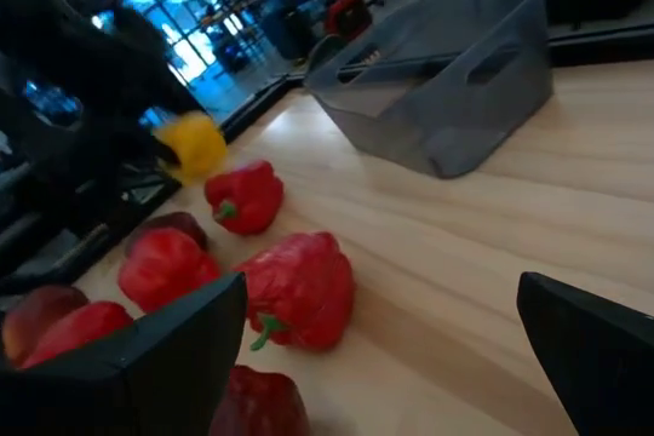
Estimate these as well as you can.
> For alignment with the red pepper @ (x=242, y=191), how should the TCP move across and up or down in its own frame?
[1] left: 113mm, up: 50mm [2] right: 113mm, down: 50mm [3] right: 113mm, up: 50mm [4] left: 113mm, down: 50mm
4
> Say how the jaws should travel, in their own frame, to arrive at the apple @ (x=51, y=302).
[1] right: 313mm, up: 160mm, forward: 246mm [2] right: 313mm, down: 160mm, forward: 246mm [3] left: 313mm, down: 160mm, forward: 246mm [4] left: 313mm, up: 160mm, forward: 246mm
3
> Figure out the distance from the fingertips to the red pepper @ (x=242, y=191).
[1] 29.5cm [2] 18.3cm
1
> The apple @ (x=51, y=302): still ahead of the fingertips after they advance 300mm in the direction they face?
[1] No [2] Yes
1
